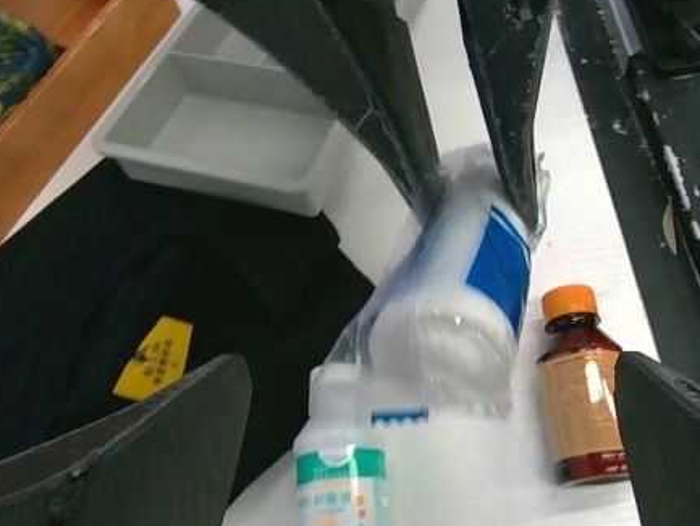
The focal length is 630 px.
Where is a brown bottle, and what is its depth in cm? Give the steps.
Position in the image: (577, 368)
Endpoints: (577, 285), (585, 482)
Size in pixels = √((585 - 577)² + (482 - 285)²) = 197 px
Actual size ≈ 9.9 cm
Depth = focal length × actual size / size in pixels = 630 × 9.9 / 197 = 31.7 cm
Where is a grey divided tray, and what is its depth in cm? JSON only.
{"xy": [214, 120], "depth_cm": 42.0}
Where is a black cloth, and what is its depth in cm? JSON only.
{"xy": [25, 347], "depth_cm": 35.4}
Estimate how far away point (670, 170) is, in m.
0.391
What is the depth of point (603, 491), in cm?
32.1
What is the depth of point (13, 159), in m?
0.407
